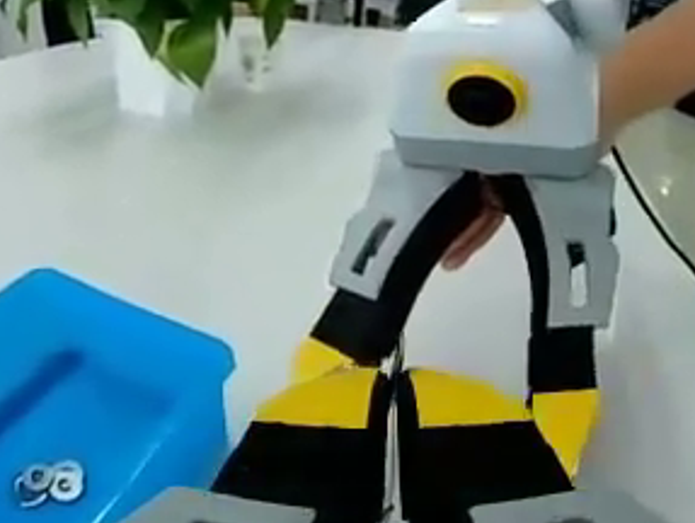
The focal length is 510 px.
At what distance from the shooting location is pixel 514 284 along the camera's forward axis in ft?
1.164

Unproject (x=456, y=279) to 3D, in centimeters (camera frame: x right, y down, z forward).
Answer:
(7.7, 1.4, 35.9)

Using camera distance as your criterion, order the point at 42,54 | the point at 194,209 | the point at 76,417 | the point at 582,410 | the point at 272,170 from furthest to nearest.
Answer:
1. the point at 42,54
2. the point at 272,170
3. the point at 194,209
4. the point at 76,417
5. the point at 582,410

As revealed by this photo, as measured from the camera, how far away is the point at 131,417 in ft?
0.741

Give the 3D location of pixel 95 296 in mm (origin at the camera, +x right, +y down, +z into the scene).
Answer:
(-119, 22, 224)

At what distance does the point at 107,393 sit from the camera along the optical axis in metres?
0.236

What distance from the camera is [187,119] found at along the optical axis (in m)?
0.614

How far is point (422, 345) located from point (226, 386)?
0.374 ft

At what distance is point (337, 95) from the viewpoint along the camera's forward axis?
772 millimetres

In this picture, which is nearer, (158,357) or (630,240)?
(158,357)

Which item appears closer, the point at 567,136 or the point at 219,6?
the point at 567,136

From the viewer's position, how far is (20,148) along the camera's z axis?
1.569ft

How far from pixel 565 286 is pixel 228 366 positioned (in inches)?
5.20

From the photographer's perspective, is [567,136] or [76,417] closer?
[567,136]

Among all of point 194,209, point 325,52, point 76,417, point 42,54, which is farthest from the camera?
point 325,52

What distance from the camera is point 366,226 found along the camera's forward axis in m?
0.199

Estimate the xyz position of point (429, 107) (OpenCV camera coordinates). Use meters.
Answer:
(0.027, -0.051, 0.162)

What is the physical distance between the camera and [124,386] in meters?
0.239

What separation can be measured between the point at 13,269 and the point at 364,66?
0.867 meters

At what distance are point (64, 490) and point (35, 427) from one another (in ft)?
0.144

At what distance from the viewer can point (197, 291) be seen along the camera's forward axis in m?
0.322

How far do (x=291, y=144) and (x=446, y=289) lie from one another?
0.298m

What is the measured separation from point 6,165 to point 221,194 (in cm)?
24.3
